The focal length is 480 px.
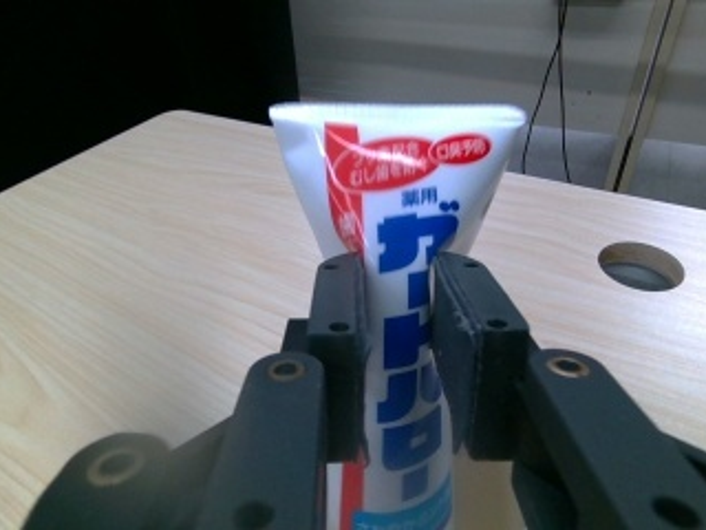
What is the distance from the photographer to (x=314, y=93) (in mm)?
1652

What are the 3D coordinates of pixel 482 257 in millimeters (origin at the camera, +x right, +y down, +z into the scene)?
(89, -5, 330)

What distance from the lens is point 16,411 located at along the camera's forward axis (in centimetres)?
26.5

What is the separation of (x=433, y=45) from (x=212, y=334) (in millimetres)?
1305

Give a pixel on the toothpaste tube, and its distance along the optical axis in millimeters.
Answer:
(407, 199), 103 millimeters

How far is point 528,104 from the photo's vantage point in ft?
4.442

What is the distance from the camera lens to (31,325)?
1.047 ft

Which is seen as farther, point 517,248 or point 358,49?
point 358,49

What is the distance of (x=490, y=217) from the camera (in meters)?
0.364

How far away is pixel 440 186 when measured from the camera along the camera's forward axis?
0.339 ft

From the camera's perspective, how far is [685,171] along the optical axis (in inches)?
51.56

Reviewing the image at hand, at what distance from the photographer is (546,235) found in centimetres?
34.2

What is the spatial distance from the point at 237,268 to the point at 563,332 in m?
0.219

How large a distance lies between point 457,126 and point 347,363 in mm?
57

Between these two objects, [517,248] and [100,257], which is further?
[100,257]

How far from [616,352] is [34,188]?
521 mm

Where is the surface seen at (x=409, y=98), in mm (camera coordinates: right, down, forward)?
(177, -524, 1504)

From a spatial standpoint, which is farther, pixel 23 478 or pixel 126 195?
pixel 126 195
